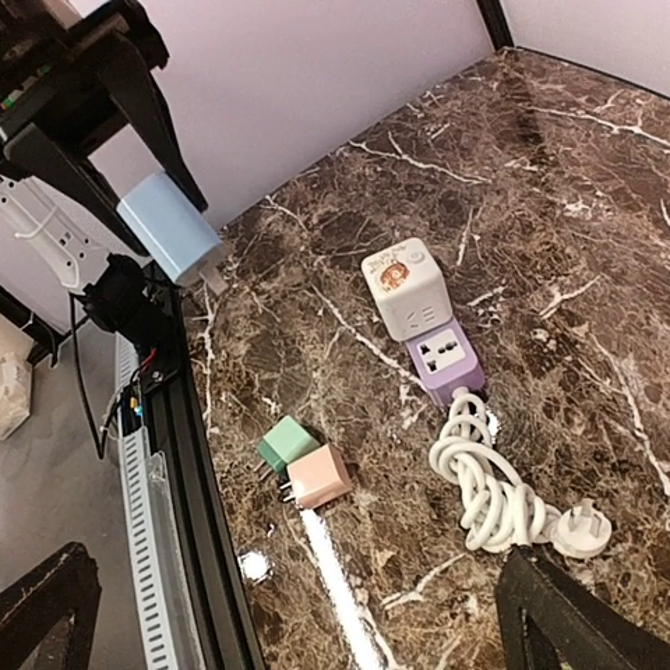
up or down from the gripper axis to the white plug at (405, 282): Down.
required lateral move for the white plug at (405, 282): Right.
